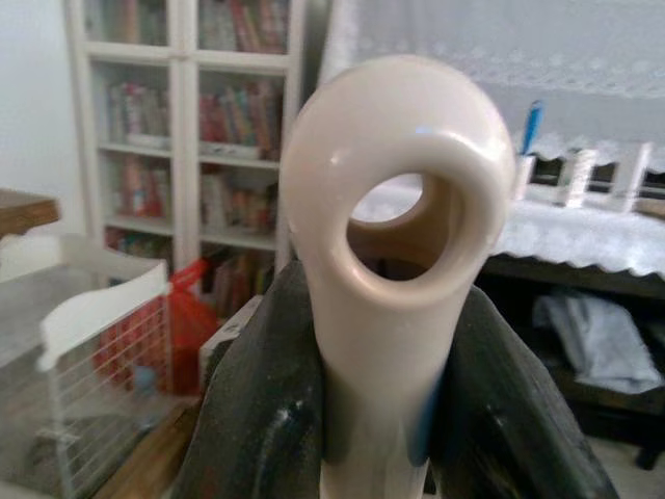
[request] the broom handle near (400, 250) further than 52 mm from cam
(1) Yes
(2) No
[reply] (1)
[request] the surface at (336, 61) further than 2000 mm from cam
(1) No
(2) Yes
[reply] (1)
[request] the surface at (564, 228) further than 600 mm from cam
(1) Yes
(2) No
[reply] (1)
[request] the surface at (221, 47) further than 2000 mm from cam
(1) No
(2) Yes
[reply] (1)
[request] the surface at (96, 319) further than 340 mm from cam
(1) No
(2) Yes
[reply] (2)
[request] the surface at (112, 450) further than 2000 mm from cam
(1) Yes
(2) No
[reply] (2)
